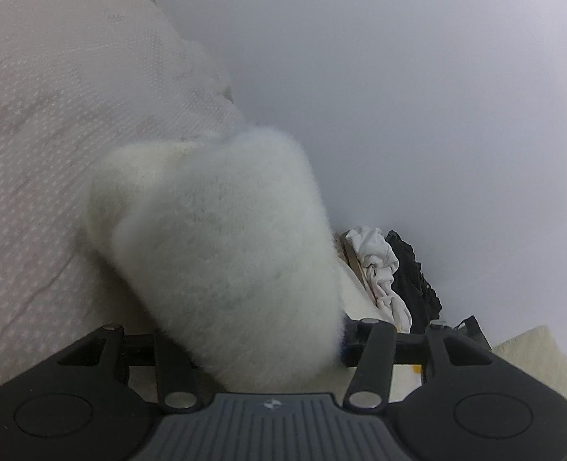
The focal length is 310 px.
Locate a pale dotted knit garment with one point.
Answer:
[44, 147]

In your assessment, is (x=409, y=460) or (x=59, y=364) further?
(x=59, y=364)

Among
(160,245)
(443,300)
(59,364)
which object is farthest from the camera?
(443,300)

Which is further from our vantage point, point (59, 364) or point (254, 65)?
point (254, 65)

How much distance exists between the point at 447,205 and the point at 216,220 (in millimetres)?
1019

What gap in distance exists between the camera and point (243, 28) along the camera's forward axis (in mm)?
701

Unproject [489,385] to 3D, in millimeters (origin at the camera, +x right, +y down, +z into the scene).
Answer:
(49, 37, 56)

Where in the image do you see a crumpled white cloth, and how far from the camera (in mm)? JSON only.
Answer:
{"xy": [379, 264], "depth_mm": 911}

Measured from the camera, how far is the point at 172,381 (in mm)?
66

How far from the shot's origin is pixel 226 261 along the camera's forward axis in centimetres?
8.6

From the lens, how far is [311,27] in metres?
0.699

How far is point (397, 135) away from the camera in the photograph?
831mm

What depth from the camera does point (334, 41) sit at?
2.344 ft

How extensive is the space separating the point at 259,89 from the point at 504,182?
87.3 centimetres

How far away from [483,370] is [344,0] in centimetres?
88.8

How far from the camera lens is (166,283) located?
8.7cm

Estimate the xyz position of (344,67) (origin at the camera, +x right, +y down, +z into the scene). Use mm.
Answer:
(166, -437, 747)

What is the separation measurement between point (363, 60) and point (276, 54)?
9.18 inches

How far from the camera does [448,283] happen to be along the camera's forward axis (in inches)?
43.10
